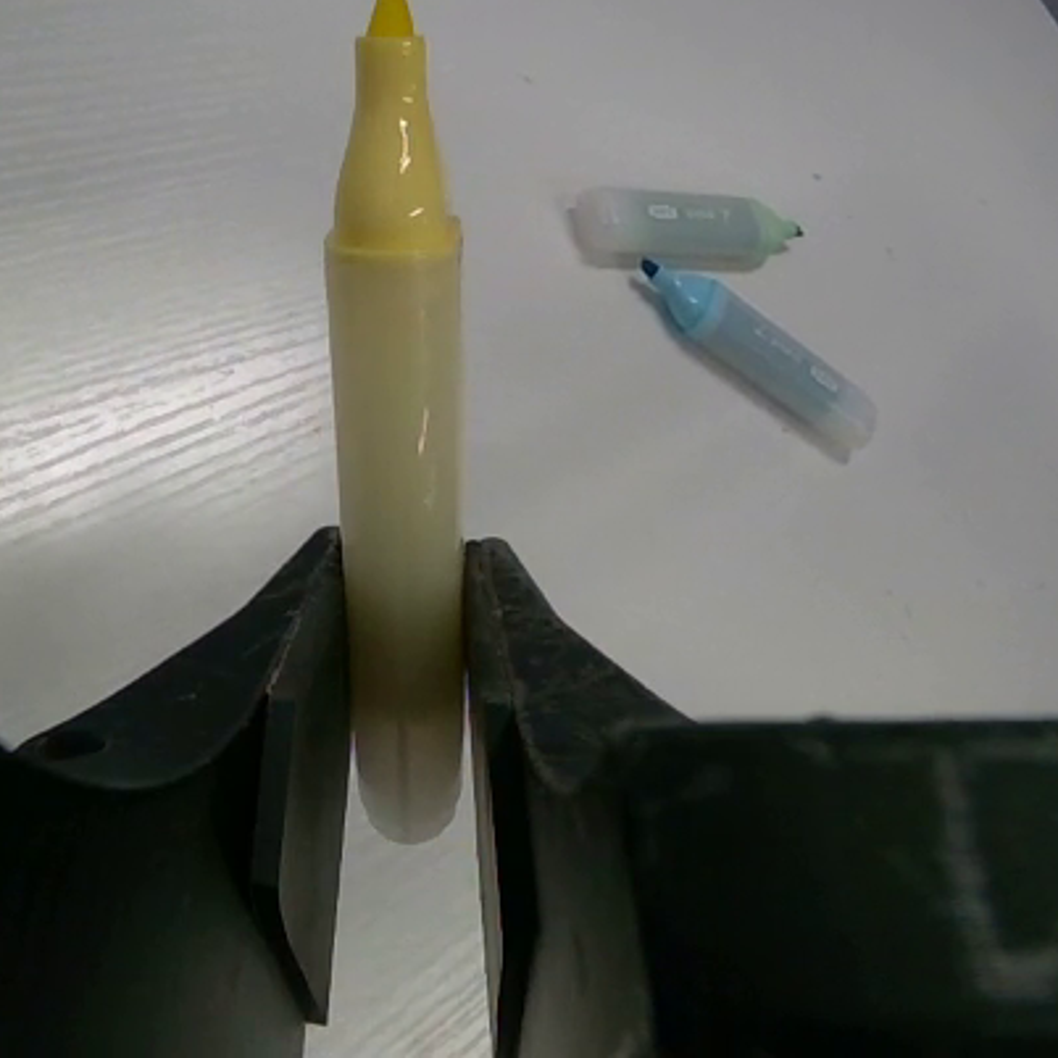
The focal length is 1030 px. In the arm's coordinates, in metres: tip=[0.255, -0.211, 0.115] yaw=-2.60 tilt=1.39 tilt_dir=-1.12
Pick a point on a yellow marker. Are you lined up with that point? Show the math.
Yellow marker: at (398, 298)
Spot straight below the gripper: (219, 710)
Gap right in the picture ≈ -0.023 m (measured in the arm's xy plane; from this camera angle, the point appears right of the landing spot)
Gap up in the picture ≈ 0.006 m
Picture right, in the arm's axes = (cos(yaw), sin(yaw)) = (cos(-2.60), sin(-2.60)) = (-0.857, -0.516)
Picture up, in the arm's axes = (-sin(yaw), cos(yaw)) = (0.516, -0.857)
Move = gap right * picture right + gap up * picture up = -0.023 * (-0.857, -0.516) + 0.006 * (0.516, -0.857) = (0.023, 0.007) m
Goal = tip + move = (0.255, -0.211) + (0.023, 0.007) = (0.278, -0.204) m
Length of the move = sqrt(0.023^2 + 0.007^2) = 0.024 m
Lined up (within 0.02 m)? 0.024 >= 0.02, so no
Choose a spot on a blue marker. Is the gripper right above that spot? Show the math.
Blue marker: at (761, 353)
Spot straight below the gripper: (219, 710)
Gap right in the picture ≈ 0.171 m
Gap up in the picture ≈ 0.134 m
Picture right, in the arm's axes = (cos(yaw), sin(yaw)) = (cos(-2.60), sin(-2.60)) = (-0.857, -0.516)
Picture up, in the arm's axes = (-sin(yaw), cos(yaw)) = (0.516, -0.857)
Move = gap right * picture right + gap up * picture up = 0.171 * (-0.857, -0.516) + 0.134 * (0.516, -0.857) = (-0.077, -0.203) m
Goal = tip + move = (0.255, -0.211) + (-0.077, -0.203) = (0.178, -0.414) m
Length of the move = sqrt((-0.077)^2 + (-0.203)^2) = 0.217 m
Lined up (within 0.02 m)? 0.217 >= 0.02, so no
